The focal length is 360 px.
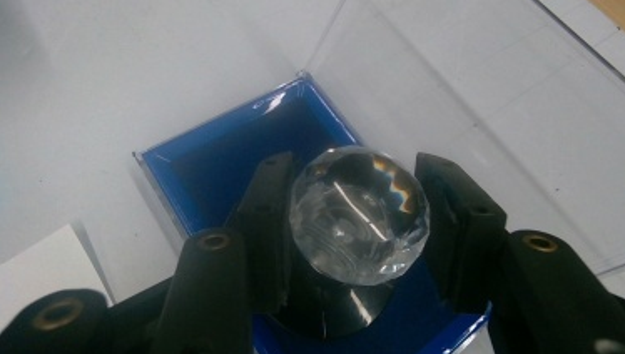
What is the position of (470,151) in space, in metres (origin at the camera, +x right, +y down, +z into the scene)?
(0.083, -0.014, 0.188)

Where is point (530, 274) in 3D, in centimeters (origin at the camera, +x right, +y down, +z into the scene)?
(3.8, 1.7, 6.2)

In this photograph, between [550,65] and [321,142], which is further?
[550,65]

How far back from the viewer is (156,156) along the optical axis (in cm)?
15.1

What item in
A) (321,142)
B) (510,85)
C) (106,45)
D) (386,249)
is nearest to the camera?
(386,249)

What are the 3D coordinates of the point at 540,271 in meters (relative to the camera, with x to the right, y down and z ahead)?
(0.040, 0.017, 0.062)

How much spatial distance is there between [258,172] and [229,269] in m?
0.036

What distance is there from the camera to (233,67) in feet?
0.628

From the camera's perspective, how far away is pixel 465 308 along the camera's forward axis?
82 mm

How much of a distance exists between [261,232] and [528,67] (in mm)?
216

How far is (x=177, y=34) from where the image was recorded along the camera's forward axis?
0.642 feet

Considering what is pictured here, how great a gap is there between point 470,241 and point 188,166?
0.115 metres

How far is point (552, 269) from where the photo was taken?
0.063 m

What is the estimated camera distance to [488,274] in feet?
0.258

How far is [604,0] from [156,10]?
0.331 m

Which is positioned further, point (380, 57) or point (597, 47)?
point (597, 47)

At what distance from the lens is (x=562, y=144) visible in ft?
0.646

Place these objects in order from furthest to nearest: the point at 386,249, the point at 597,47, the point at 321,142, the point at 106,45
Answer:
the point at 597,47 → the point at 106,45 → the point at 321,142 → the point at 386,249

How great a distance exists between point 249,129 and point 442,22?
146 millimetres

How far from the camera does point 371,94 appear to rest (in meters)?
0.195

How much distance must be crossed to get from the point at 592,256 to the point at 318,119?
0.150 metres

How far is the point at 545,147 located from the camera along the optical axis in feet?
0.639

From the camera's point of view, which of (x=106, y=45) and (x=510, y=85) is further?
(x=510, y=85)
